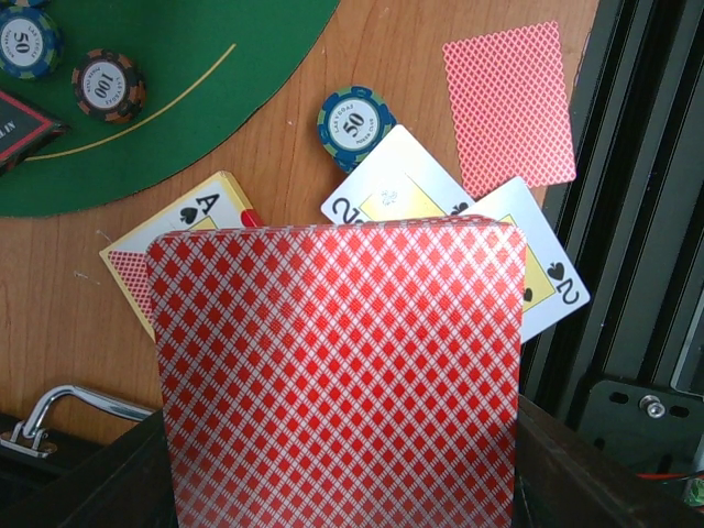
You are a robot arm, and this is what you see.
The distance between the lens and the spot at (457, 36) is 23.9cm.
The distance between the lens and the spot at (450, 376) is 7.6cm.
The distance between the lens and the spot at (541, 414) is 7.8cm.
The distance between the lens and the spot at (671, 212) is 24.3cm.
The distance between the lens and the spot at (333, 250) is 7.0cm.
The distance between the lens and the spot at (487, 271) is 7.3cm.
